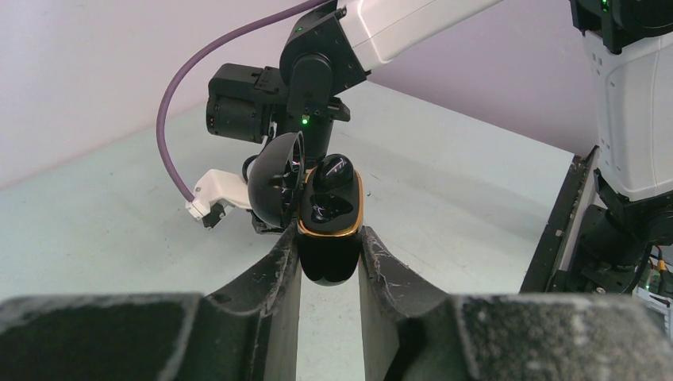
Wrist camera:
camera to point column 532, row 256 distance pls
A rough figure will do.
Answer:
0.48 m.
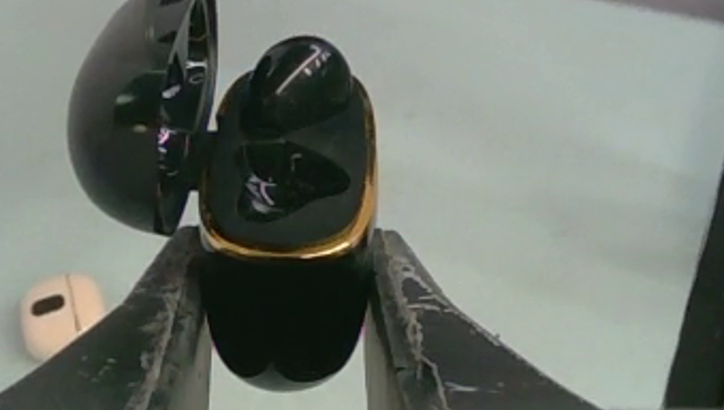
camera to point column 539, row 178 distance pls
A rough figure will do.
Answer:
0.61 m.
